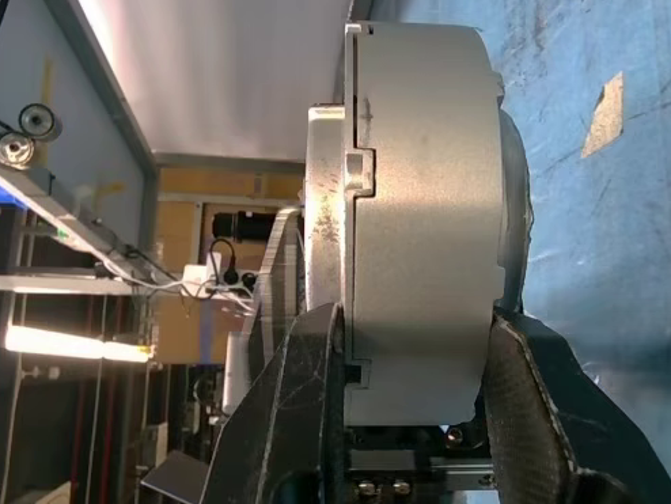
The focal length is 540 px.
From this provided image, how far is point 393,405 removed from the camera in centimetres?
9.6

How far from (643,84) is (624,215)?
4.6 centimetres

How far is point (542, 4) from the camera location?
269 mm

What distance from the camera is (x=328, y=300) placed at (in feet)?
0.321

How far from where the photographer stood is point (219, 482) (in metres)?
0.060

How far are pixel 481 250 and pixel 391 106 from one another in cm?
2.8

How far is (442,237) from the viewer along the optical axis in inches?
3.31

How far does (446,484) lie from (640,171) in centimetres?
12.6

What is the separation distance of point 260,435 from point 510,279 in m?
0.052

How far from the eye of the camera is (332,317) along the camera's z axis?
0.279ft

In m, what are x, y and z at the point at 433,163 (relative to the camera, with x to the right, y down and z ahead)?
(0.016, -0.014, 0.086)

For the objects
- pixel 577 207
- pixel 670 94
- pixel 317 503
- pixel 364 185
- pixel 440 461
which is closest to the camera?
pixel 317 503

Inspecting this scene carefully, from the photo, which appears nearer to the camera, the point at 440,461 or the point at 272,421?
the point at 272,421

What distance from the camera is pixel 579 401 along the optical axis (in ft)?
0.219

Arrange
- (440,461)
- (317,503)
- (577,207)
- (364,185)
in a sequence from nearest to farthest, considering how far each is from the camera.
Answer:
(317,503) → (364,185) → (440,461) → (577,207)

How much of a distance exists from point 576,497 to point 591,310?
0.541ft

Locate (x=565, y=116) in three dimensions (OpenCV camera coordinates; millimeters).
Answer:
(103, -61, 239)

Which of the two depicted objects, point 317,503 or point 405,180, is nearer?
point 317,503

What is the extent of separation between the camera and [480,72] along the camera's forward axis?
94 mm

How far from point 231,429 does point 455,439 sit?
10.0 centimetres

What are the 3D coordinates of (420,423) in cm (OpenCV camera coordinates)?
(1.6, 3.3, 10.0)

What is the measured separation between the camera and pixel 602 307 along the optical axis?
20.0 centimetres

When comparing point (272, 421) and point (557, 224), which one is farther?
point (557, 224)
